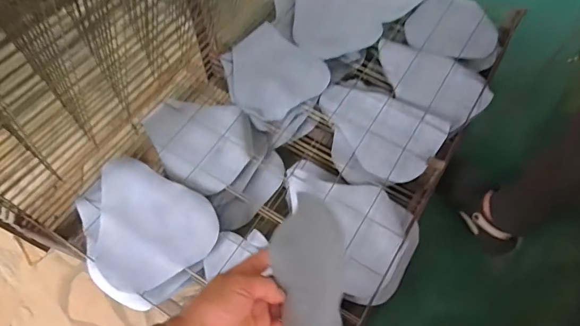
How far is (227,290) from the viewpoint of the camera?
0.362m

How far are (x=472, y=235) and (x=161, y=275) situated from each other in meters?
0.779

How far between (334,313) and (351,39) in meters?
0.759

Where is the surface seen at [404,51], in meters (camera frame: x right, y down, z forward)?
(0.324, -0.314, 1.158)

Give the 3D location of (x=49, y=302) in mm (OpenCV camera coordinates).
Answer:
(-627, 364, 1069)

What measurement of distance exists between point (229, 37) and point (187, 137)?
1.156 feet

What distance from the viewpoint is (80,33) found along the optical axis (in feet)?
2.361

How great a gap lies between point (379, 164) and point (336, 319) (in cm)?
38.4

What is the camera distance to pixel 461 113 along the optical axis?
104.7 cm

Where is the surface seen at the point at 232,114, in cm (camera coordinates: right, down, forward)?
(-14.7, -12.4, 105.0)

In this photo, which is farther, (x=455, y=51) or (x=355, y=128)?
(x=455, y=51)

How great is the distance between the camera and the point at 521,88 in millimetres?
1555

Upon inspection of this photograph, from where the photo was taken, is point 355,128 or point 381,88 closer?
point 355,128

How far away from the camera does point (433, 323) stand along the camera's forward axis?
3.383 ft

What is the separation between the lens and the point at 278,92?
107.8 centimetres

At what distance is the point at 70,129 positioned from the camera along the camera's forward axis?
831 millimetres

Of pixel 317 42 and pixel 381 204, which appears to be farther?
pixel 317 42

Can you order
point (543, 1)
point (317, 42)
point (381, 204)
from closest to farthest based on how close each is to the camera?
point (381, 204)
point (317, 42)
point (543, 1)

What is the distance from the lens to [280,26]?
1.207 meters

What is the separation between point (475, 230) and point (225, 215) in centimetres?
64.8

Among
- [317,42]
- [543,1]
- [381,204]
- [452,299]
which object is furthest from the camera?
[543,1]

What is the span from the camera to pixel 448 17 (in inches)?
47.04

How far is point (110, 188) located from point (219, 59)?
486 millimetres
